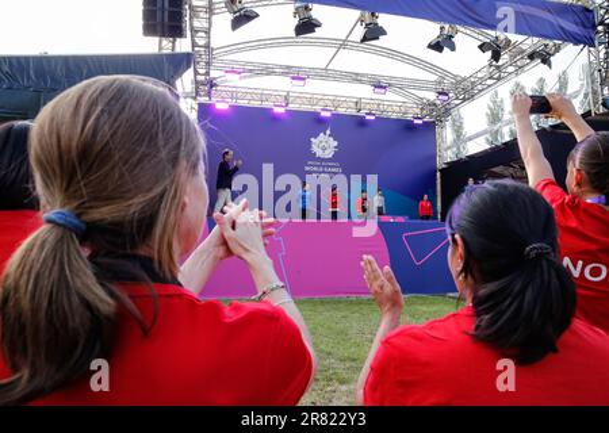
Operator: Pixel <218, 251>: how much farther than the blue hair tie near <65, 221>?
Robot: 18.4 cm
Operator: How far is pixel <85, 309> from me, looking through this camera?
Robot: 68.9 cm
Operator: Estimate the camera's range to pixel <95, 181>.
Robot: 72.1 cm
